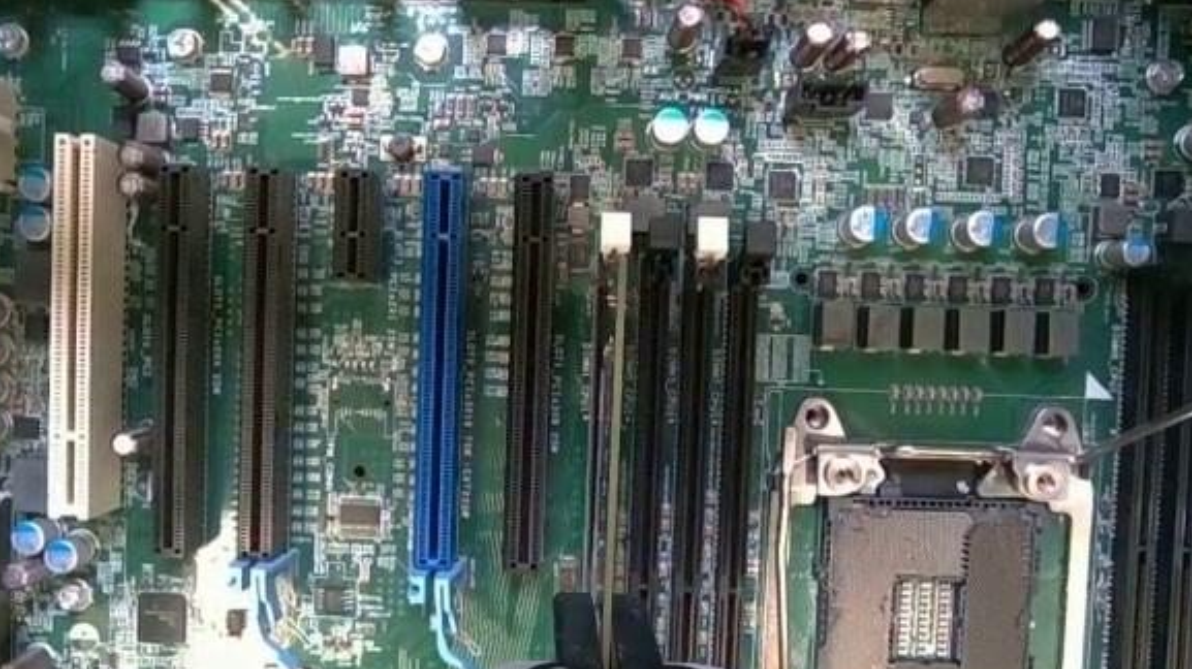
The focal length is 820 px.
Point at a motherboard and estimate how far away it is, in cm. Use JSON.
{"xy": [397, 403], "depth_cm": 19.3}
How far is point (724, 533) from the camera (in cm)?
19.0
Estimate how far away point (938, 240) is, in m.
0.190
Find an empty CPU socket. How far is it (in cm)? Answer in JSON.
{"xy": [932, 589], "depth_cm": 19.0}
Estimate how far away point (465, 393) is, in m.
0.193
